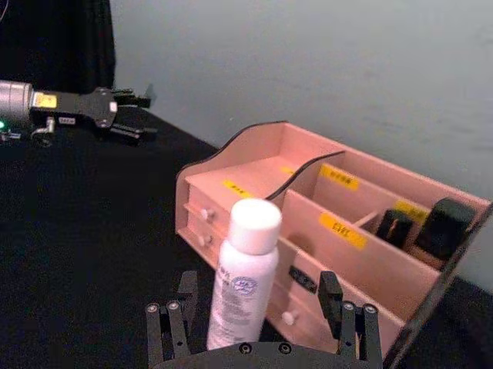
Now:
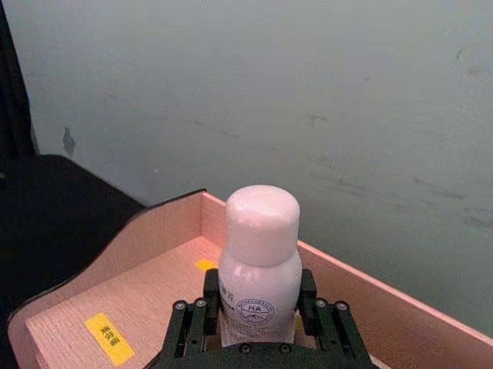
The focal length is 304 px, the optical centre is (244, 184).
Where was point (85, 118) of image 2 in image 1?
[171, 76]
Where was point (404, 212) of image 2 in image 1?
[429, 144]
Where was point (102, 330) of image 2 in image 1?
[232, 186]
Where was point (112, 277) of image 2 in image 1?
[228, 167]
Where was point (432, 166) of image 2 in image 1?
[452, 110]
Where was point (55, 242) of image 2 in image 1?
[158, 162]
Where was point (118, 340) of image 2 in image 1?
[243, 191]
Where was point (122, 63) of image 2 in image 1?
[215, 31]
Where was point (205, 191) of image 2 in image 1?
[286, 122]
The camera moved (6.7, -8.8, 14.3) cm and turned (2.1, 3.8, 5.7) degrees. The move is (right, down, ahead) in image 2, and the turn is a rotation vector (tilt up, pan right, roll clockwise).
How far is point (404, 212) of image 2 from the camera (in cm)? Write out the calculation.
Same point in image 1: (429, 144)
Lens distortion: small
Without the rotation = (429, 144) rotated by (-2.1, -3.8, -5.7) degrees = (398, 140)
Parallax in y = 140 - 212 = -72 px
Pixels from centre = 140 - 184 = -44 px
Depth = (focal length * move down - pixels from centre * move ahead) / parallax = (304 * (-8.8) - (-44) * 14.3) / (-72) = (-2675.2 - (-629.2)) / (-72) = -2046 / (-72) = 28.4 cm
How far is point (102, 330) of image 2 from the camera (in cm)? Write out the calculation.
Same point in image 1: (232, 186)
Lens distortion: small
Without the rotation = (232, 186) rotated by (-2.1, -3.8, -5.7) degrees = (213, 199)
Parallax in y = 199 - 330 = -131 px
Pixels from centre = 199 - 184 = 15 px
Depth = (focal length * move down - pixels from centre * move ahead) / parallax = (304 * (-8.8) - 15 * 14.3) / (-131) = (-2675.2 - 214.5) / (-131) = -2889.7 / (-131) = 22.1 cm
